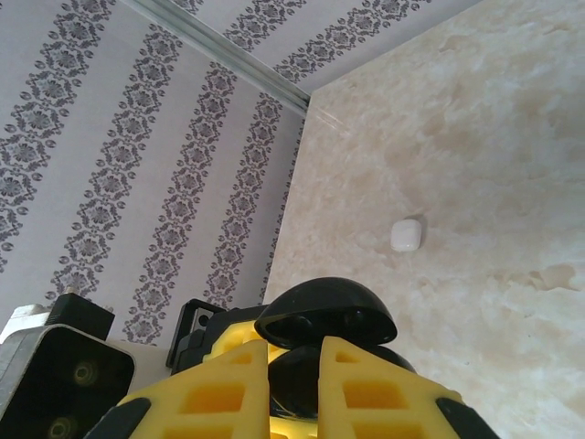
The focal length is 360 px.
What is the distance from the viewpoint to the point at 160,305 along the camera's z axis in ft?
2.29

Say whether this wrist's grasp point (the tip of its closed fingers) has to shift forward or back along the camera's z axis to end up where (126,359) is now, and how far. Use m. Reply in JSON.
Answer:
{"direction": "forward", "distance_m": 0.048}

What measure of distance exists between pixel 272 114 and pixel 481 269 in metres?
0.63

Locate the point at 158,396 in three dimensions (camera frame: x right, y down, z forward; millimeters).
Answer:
(-24, 31, 64)

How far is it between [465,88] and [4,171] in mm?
720

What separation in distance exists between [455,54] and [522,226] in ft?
1.01

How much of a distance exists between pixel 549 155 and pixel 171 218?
62.4 centimetres

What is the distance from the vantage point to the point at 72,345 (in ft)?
0.41

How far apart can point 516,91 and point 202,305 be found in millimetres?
475

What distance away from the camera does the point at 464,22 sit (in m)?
0.56

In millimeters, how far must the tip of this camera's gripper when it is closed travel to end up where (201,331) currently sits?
79

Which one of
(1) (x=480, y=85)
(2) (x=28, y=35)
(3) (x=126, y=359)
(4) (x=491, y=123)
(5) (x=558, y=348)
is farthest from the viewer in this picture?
(2) (x=28, y=35)

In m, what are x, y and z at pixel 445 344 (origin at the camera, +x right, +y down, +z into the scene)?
(0.182, 0.144, 0.425)

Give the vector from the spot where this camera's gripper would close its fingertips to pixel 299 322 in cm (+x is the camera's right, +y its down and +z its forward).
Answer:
(0.1, -0.4, 2.0)

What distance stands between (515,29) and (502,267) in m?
0.33

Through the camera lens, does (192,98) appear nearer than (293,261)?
No

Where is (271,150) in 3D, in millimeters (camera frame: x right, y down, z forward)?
(-53, -177, 875)

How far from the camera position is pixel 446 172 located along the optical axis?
50.0cm

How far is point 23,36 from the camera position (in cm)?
58.9

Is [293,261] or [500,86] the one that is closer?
[500,86]

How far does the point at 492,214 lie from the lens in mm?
430

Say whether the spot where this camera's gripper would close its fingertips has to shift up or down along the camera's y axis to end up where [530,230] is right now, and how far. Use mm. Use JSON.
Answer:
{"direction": "up", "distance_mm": 28}

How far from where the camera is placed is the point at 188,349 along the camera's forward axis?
0.519 ft

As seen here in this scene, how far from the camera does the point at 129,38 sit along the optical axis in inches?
27.12

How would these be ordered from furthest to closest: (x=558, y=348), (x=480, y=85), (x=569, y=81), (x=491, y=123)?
(x=480, y=85) > (x=491, y=123) > (x=569, y=81) > (x=558, y=348)

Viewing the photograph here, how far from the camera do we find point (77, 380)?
0.404 feet
